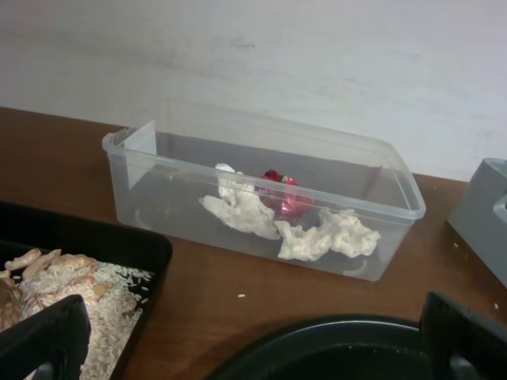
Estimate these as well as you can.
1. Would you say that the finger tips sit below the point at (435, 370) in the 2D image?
No.
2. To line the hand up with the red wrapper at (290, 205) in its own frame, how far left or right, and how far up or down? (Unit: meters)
It's 0.030 m to the right and 0.078 m down.
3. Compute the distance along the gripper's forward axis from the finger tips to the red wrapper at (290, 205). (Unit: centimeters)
Something like 20.5 cm.
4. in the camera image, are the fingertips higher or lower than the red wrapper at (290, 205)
In the camera image, the fingertips appear lower than the red wrapper at (290, 205).
